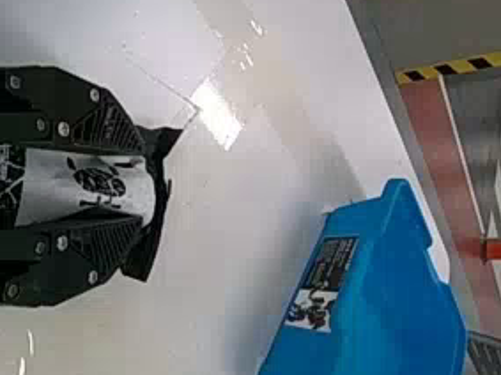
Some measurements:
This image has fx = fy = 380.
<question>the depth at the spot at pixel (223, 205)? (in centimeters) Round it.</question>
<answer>29 cm from the camera.</answer>
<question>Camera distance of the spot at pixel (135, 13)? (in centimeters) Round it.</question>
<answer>24 cm from the camera.</answer>
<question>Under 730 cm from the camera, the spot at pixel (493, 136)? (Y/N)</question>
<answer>Y</answer>
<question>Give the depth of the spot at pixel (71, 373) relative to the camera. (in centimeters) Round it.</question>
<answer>The depth is 20 cm.</answer>
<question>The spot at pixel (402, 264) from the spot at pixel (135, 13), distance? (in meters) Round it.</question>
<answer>Approximately 0.36 m.</answer>
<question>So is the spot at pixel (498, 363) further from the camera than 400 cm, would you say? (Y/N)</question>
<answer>N</answer>
